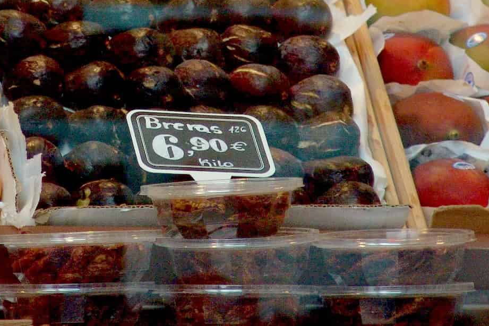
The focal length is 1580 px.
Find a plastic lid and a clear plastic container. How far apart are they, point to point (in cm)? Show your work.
Plastic lid: at (396, 239), depth ≈ 113.1 cm
Clear plastic container: at (245, 258), depth ≈ 111.5 cm
Difference in the image plane ≈ 11.0 cm
Depth difference = 113.1 − 111.5 = 1.6 cm
Total distance = √(difference in the image plane² + depth difference²) = √(11.0² + 1.6²) = 11.1 cm
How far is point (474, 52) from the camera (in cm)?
146.4
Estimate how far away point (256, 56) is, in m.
1.368
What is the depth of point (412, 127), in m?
1.378
